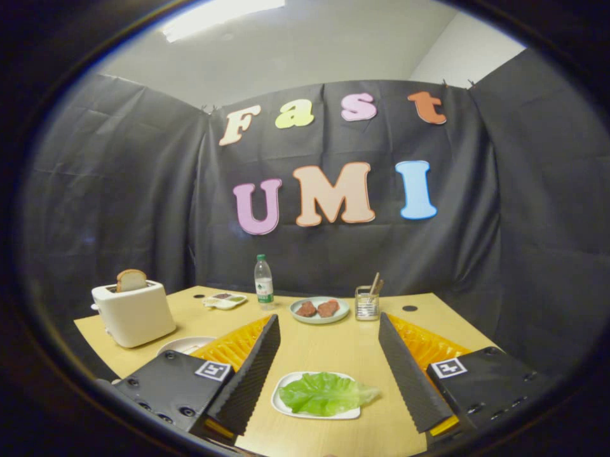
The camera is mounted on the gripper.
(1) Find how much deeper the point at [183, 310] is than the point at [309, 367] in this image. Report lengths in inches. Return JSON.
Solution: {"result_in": 12.1}
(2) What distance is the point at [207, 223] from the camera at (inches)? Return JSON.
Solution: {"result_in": 48.8}
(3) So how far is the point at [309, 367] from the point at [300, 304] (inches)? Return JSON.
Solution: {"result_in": 15.0}
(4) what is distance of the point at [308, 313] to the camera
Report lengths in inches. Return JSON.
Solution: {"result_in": 25.7}
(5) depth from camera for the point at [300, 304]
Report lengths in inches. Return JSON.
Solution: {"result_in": 29.5}
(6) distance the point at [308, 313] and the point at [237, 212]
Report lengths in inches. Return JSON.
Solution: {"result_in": 32.1}
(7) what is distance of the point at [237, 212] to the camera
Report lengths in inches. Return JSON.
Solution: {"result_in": 47.4}
